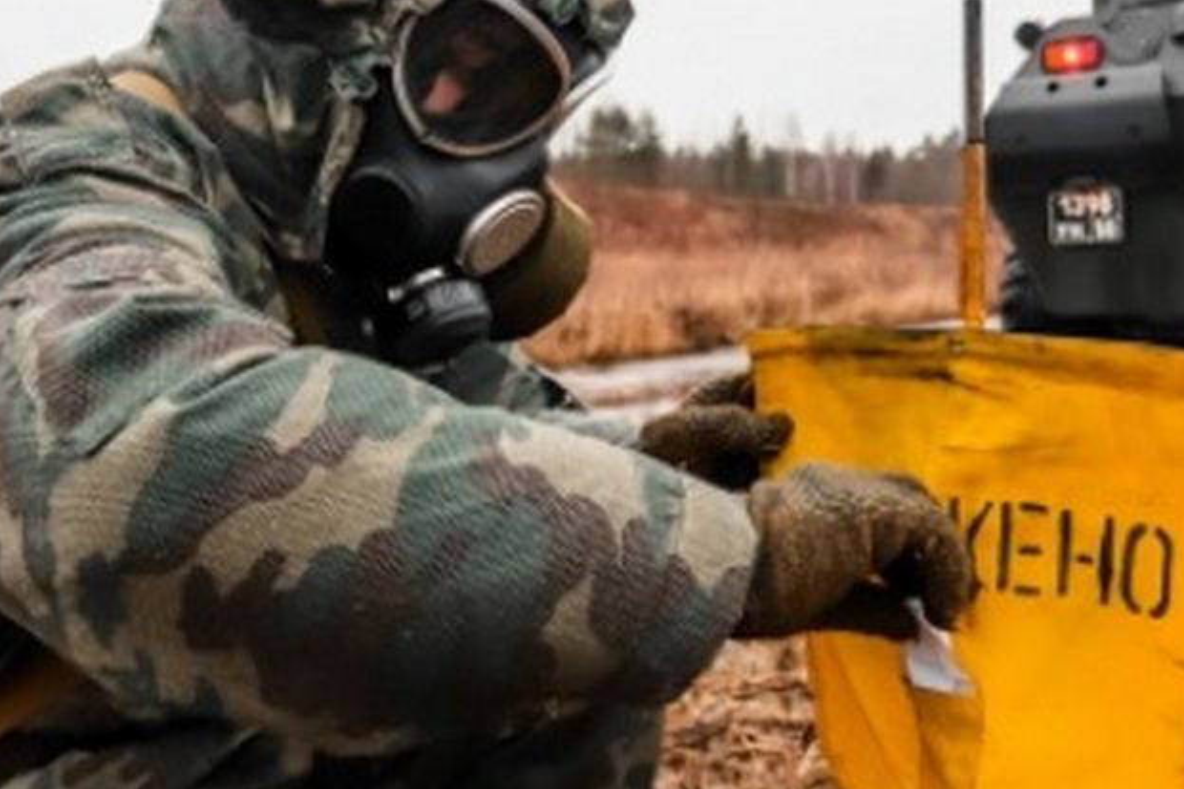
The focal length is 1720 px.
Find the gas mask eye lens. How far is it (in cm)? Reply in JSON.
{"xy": [480, 75], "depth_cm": 122.3}
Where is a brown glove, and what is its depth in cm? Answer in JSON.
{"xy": [852, 554], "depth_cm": 94.9}
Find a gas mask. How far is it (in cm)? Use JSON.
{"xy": [461, 186], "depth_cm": 123.4}
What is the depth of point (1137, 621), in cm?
97.5
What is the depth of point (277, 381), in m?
0.856
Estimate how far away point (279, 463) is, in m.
0.835
